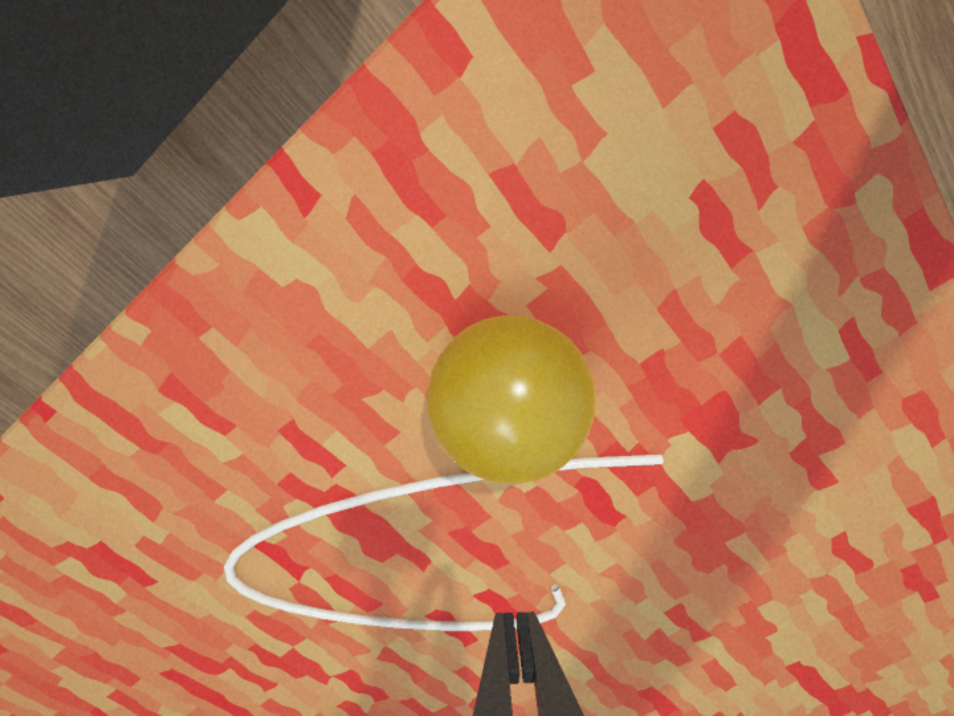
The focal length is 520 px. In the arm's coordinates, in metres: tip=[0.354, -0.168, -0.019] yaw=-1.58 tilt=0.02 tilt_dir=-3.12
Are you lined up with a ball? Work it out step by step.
Ball: pixel (510, 399)
Going straight down, the gripper lands at: (494, 443)
Gap right in the image ≈ 0.006 m
Gap up in the image ≈ 0.016 m
Image right, in the arm's axes = (cos(yaw), sin(yaw)) = (cos(-1.58), sin(-1.58)) = (-0.009, -1.000)
Image up, in the arm's axes = (-sin(yaw), cos(yaw)) = (1.000, -0.009)
Move = gap right × image right + gap up × image up = 0.006 × (-0.009, -1.000) + 0.016 × (1.000, -0.009) = (0.016, -0.006) m
Goal = tip + move = (0.354, -0.168) + (0.016, -0.006) = (0.370, -0.174) m
Length of the move = √(0.016² + (-0.006)²) = 0.017 m
Lined up (within 0.02 m)? 0.017 < 0.02, so yes
